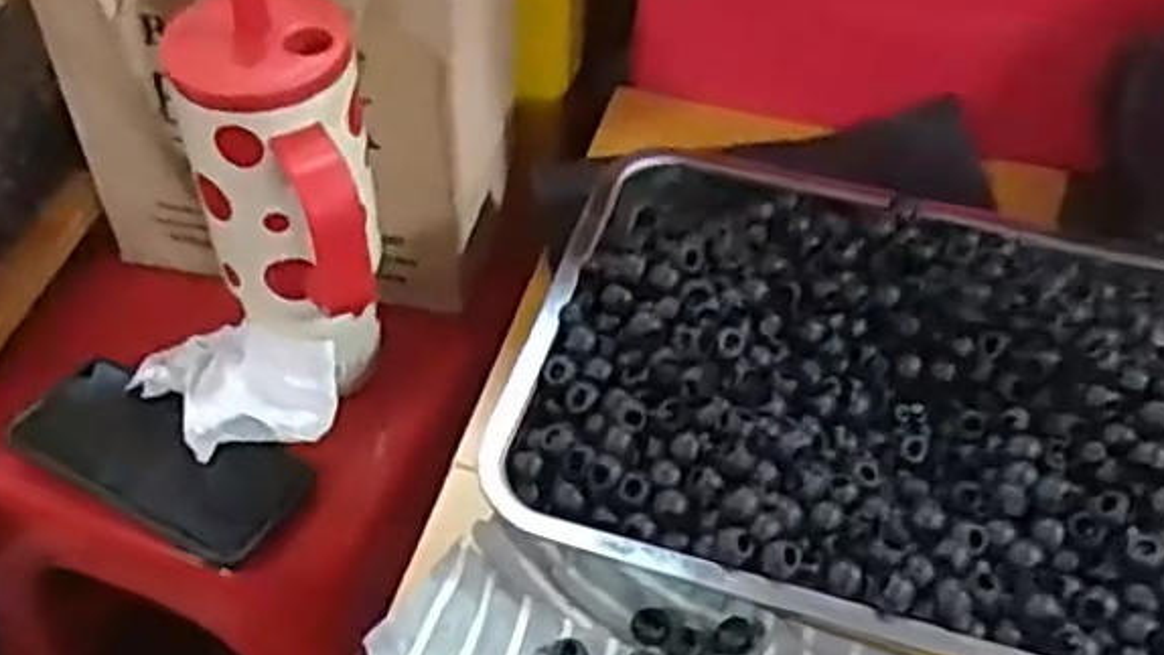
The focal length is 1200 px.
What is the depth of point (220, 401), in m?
0.630
